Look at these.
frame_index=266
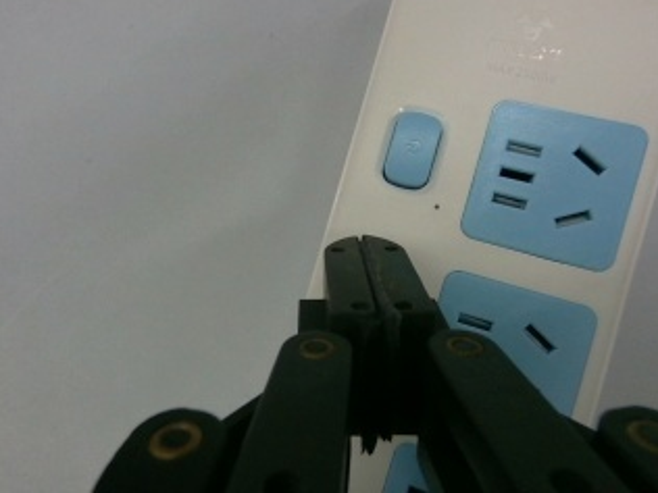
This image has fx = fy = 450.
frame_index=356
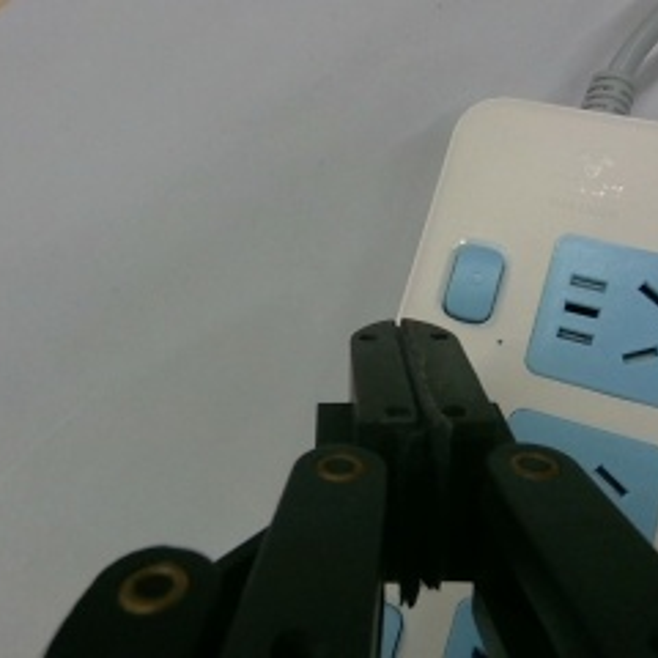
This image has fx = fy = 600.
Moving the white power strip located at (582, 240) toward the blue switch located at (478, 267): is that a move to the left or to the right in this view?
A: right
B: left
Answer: B: left
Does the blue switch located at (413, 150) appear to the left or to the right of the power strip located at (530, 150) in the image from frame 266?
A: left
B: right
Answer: A: left
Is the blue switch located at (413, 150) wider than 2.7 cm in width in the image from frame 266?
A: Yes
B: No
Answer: B: No
